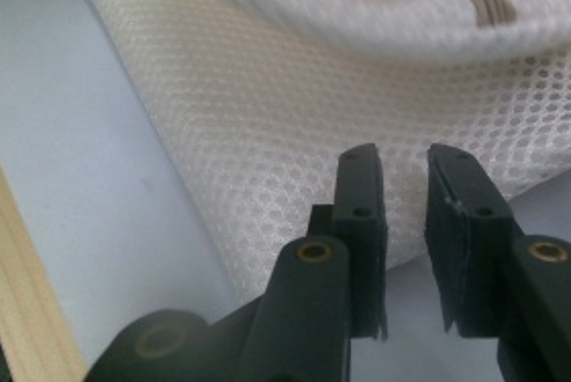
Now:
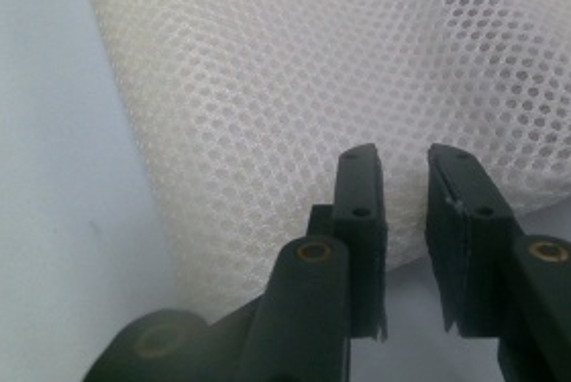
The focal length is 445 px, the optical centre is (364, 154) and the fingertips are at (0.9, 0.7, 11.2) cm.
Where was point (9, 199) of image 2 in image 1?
[69, 163]
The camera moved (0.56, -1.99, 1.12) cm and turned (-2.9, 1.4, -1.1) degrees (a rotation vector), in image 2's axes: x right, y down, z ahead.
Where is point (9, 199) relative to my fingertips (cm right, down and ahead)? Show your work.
Match in image 1: (69, 163)
Lens distortion: small
Without the rotation = (69, 163) rotated by (2.9, -1.4, 1.1) degrees = (53, 135)
Parallax in y = 135 - 199 = -64 px
Pixels from centre = 135 - 154 = -19 px
Depth = (focal length * move down - pixels from centre * move ahead) / parallax = (445 * (-1.99) - (-19) * 1.12) / (-64) = (-885.55 - (-21.28)) / (-64) = -864.27 / (-64) = 13.5 cm
Right of the camera = (x - centre x) * depth / focal length = (9 - 364) * 13.5 / 445 = -10.8 cm
Down from the camera = (y - centre y) * depth / focal length = (199 - 154) * 13.5 / 445 = 1.4 cm
From the fingertips = (right, down, depth) - fingertips = (-10.8, 1.4, 13.5) - (0.9, 0.7, 11.2) = (-11.7, 0.7, 2.3) cm
Is that point where the fingertips would close? no
